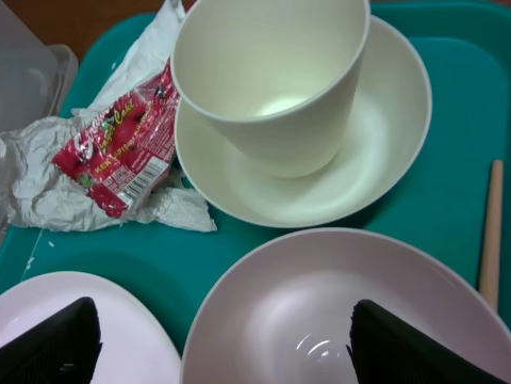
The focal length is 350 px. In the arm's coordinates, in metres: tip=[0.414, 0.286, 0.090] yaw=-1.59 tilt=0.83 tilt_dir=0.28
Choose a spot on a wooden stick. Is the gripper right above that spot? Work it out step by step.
Wooden stick: pixel (491, 230)
Where the gripper would land: (276, 318)
Offset right in the image ≈ 0.100 m
Offset up in the image ≈ 0.038 m
Image right, in the arm's axes = (cos(yaw), sin(yaw)) = (cos(-1.59), sin(-1.59)) = (-0.019, -1.000)
Image up, in the arm's axes = (-sin(yaw), cos(yaw)) = (1.000, -0.019)
Move = offset right * image right + offset up * image up = 0.100 * (-0.019, -1.000) + 0.038 * (1.000, -0.019) = (0.036, -0.101) m
Goal = tip + move = (0.414, 0.286) + (0.036, -0.101) = (0.450, 0.185) m
Length of the move = sqrt(0.036^2 + (-0.101)^2) = 0.107 m
Lined up (within 0.02 m)? 0.107 >= 0.02, so no
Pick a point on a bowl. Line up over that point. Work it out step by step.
Bowl: pixel (371, 149)
Where the gripper would land: (276, 318)
Offset right in the image ≈ 0.055 m
Offset up in the image ≈ 0.086 m
Image right, in the arm's axes = (cos(yaw), sin(yaw)) = (cos(-1.59), sin(-1.59)) = (-0.019, -1.000)
Image up, in the arm's axes = (-sin(yaw), cos(yaw)) = (1.000, -0.019)
Move = offset right * image right + offset up * image up = 0.055 * (-0.019, -1.000) + 0.086 * (1.000, -0.019) = (0.085, -0.057) m
Goal = tip + move = (0.414, 0.286) + (0.085, -0.057) = (0.499, 0.229) m
Length of the move = sqrt(0.085^2 + (-0.057)^2) = 0.102 m
Already lined up (within 0.02 m)? 0.102 >= 0.02, so no
